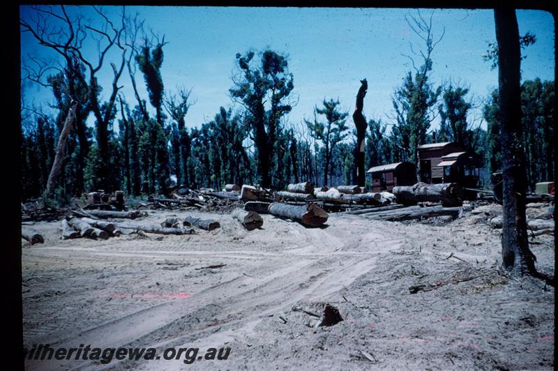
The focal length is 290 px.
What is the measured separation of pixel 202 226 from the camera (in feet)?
36.6

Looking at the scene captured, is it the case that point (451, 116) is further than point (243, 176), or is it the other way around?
point (243, 176)

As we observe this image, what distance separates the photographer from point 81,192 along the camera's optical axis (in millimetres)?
12547

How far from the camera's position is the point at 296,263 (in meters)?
6.64

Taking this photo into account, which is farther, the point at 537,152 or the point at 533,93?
the point at 537,152

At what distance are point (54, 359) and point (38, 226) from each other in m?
10.3

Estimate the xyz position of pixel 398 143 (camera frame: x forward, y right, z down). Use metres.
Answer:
(33.84, 13.96, -4.92)

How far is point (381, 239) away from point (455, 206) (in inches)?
207

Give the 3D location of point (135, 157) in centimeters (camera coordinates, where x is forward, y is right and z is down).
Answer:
(2038, -1007, -198)

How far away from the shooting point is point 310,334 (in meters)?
3.35

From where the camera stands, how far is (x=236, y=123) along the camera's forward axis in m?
37.1

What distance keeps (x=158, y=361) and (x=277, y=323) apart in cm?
140

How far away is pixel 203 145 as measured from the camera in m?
44.2

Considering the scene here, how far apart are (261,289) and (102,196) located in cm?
1122

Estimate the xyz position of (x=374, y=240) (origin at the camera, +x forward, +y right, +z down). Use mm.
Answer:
(8648, 2860, 1654)

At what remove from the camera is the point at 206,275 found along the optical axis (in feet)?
19.2

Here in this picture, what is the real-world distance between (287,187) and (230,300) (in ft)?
44.1

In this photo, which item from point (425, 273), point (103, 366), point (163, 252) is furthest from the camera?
point (163, 252)

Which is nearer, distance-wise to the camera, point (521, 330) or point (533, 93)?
point (521, 330)

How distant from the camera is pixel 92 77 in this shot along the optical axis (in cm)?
888

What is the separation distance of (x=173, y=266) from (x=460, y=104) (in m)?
31.4

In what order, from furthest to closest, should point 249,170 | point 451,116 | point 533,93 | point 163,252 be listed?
point 249,170
point 451,116
point 533,93
point 163,252

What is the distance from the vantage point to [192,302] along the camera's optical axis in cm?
446
